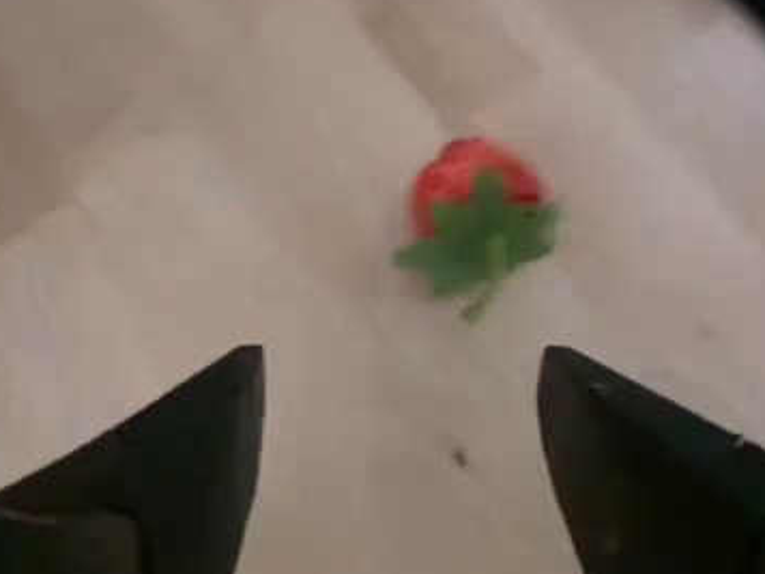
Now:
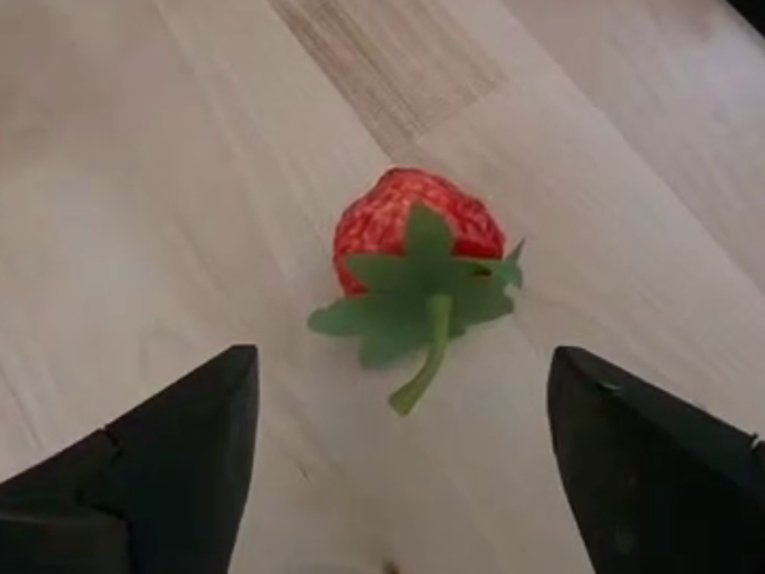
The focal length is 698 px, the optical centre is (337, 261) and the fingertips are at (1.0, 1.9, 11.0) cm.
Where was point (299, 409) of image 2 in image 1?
[381, 328]
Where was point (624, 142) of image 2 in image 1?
[644, 117]
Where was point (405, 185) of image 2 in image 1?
[467, 151]
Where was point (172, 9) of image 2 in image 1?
[267, 14]
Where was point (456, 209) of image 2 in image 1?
[510, 170]
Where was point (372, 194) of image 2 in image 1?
[441, 159]
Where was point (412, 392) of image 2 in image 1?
[473, 314]
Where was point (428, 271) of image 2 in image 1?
[487, 218]
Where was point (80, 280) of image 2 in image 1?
[199, 233]
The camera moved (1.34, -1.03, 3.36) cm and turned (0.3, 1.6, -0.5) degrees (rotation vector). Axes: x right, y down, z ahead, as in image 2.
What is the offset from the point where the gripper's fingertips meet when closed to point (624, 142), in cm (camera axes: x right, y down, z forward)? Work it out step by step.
In image 1: (644, 117)
Lens distortion: small
Without the rotation = (644, 117) rotated by (-0.3, -1.6, 0.5) degrees = (622, 125)
Disparity in y = 125 − 142 = -17 px
Pixels from centre = 125 − 261 = -136 px
Depth = (focal length × move down − pixels from centre × move ahead) ÷ disparity = (698 × (-1.03) − (-136) × 3.36) ÷ (-17) = (-718.94 − (-456.96)) ÷ (-17) = -261.98 ÷ (-17) = 15.4 cm
Right of the camera = (x − centre x) × depth ÷ focal length = (624 − 337) × 15.4 ÷ 698 = 6.3 cm
Down from the camera = (y − centre y) × depth ÷ focal length = (142 − 261) × 15.4 ÷ 698 = -2.6 cm
From the fingertips = (right, down, depth) − fingertips = (6.3, -2.6, 15.4) − (1.0, 1.9, 11.0) = (5.3, -4.5, 4.4) cm
Between the fingers? no
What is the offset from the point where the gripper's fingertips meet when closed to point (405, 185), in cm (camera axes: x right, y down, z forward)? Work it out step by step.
In image 1: (467, 151)
Lens distortion: small
Without the rotation = (467, 151) rotated by (-0.3, -1.6, 0.5) degrees = (448, 156)
Disparity in x = 448 − 405 = 43 px
Pixels from centre = 448 − 337 = 111 px
Depth = (focal length × move right − pixels from centre × move ahead) ÷ disparity = (698 × 1.34 − 111 × 3.36) ÷ 43 = (935.32 − 372.96) ÷ 43 = 562.36 ÷ 43 = 13.1 cm
Right of the camera = (x − centre x) × depth ÷ focal length = (405 − 337) × 13.1 ÷ 698 = 1.3 cm
Down from the camera = (y − centre y) × depth ÷ focal length = (185 − 261) × 13.1 ÷ 698 = -1.4 cm
From the fingertips = (right, down, depth) − fingertips = (1.3, -1.4, 13.1) − (1.0, 1.9, 11.0) = (0.3, -3.3, 2.1) cm
Between the fingers? no
